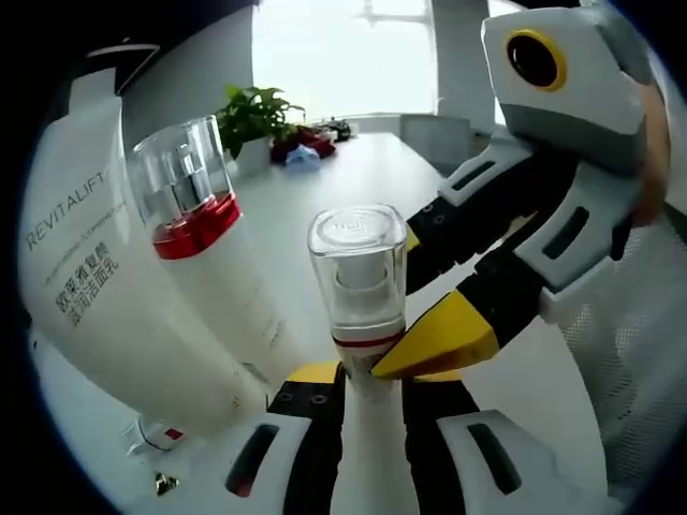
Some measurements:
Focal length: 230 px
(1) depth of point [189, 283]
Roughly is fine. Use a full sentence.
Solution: The camera is separated from point [189, 283] by 6 cm.
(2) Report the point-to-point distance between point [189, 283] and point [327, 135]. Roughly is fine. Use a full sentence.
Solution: Going straight from point [189, 283] to point [327, 135] covers 92 cm.
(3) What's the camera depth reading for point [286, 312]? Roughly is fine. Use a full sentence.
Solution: Point [286, 312] sits 20 cm from the camera.
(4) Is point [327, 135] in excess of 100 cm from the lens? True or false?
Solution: false
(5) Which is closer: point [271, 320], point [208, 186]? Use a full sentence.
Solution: Of point [271, 320] and point [208, 186], the lower depth value goes to point [208, 186].
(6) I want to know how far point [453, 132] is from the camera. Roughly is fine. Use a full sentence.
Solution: The z-distance from the camera to point [453, 132] is 113 cm.
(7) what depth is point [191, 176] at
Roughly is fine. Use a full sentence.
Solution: Point [191, 176] is at a depth of 6 cm.
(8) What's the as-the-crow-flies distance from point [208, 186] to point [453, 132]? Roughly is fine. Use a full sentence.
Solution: The vector from point [208, 186] to point [453, 132] has a length of 144 cm.
